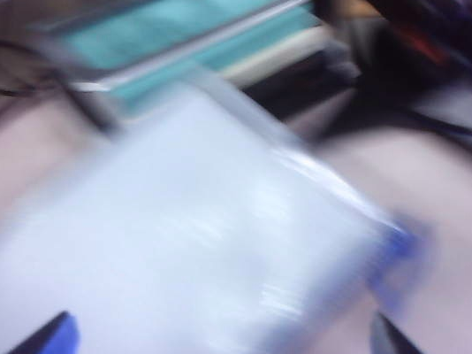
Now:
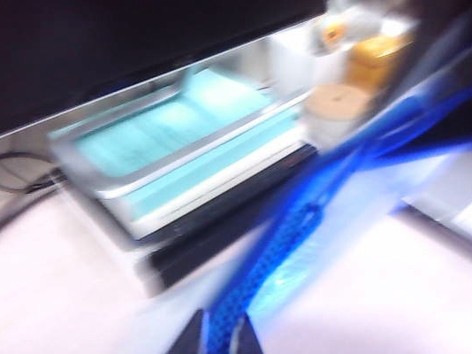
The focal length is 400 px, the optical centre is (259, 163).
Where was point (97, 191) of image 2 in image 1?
[87, 83]
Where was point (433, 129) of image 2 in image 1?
moved
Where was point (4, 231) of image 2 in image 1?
[1, 131]
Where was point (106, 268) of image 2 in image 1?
[104, 170]
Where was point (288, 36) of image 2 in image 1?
out of view
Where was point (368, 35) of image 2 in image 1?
out of view
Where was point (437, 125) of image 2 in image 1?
moved
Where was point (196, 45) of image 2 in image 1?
out of view
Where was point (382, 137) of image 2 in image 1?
moved
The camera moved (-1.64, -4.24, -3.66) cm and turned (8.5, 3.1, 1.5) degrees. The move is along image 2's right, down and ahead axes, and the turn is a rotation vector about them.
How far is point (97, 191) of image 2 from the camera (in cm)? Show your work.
In image 1: (87, 83)
Lens distortion: small
With the camera's turn undone = (87, 83) rotated by (-8.5, -3.1, -1.5) degrees = (63, 147)
Parallax in y = 147 - 191 = -44 px
Pixels from centre = 147 - 163 = -16 px
Depth = (focal length × move down - pixels from centre × move ahead) / parallax = (400 × (-4.24) - (-16) × (-3.66)) / (-44) = (-1696 - 58.56) / (-44) = -1754.56 / (-44) = 39.9 cm
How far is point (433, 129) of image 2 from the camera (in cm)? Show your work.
In image 1: it moved, so can't triangulate
Depth by eye ≈ 13.7 cm
